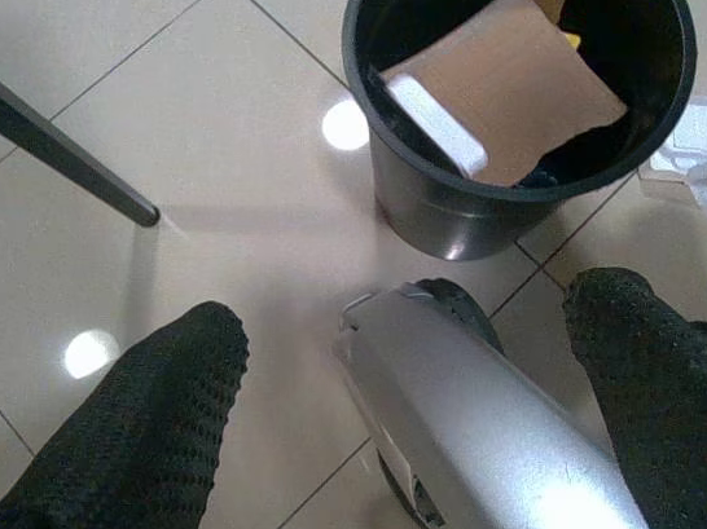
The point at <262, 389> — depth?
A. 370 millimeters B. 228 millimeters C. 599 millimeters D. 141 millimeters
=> C
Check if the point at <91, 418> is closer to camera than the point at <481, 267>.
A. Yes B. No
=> A
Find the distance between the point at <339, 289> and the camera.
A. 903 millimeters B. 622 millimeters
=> B
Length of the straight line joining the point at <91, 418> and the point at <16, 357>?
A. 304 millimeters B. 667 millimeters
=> B
